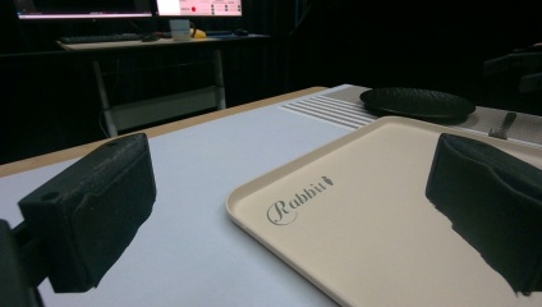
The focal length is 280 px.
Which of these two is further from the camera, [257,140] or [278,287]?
[257,140]

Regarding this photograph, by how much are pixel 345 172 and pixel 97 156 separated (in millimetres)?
304

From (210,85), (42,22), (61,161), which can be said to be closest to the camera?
(61,161)

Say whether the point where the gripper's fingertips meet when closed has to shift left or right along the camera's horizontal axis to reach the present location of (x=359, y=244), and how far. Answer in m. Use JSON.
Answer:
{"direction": "right", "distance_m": 0.064}

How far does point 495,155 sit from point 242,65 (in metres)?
2.108

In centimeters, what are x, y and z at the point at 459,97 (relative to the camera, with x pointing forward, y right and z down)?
(56.9, 38.9, -11.6)

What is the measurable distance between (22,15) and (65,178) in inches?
66.00

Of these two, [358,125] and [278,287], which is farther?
[358,125]

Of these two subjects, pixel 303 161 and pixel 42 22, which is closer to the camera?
pixel 303 161

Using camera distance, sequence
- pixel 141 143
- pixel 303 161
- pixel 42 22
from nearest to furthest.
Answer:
pixel 141 143 < pixel 303 161 < pixel 42 22

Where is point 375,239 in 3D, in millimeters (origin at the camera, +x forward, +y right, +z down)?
(238, 89, 74)

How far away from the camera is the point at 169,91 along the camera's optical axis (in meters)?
1.822

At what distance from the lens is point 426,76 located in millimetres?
765

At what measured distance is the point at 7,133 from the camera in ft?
4.414

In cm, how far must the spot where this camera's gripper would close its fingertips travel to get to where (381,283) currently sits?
14.3

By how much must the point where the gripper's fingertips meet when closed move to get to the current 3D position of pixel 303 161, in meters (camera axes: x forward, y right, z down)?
(0.243, 0.031, 0.008)

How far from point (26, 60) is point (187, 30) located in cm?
65.8

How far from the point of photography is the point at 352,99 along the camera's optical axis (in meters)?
0.657

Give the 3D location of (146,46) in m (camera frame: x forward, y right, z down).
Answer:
(1.110, -0.502, -0.431)

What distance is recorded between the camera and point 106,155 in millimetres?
72

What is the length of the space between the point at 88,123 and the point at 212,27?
0.955 meters

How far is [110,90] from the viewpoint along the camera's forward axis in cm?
159.7

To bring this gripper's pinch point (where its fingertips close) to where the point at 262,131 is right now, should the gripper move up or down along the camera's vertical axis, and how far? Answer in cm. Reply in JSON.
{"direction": "up", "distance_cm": 4.1}

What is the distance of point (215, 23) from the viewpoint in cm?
181.6

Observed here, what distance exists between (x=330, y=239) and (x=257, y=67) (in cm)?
204.6

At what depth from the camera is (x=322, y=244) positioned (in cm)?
23.3

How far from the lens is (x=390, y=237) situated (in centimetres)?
23.9
